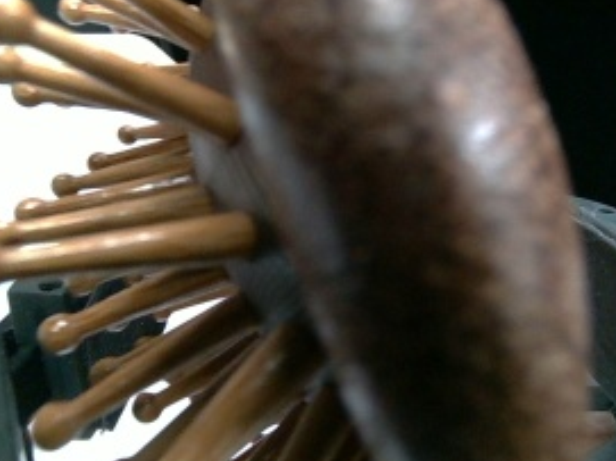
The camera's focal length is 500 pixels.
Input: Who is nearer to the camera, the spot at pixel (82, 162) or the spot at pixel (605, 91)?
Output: the spot at pixel (82, 162)
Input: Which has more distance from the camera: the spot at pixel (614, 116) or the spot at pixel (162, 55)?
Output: the spot at pixel (614, 116)
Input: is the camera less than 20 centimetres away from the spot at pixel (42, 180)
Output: no
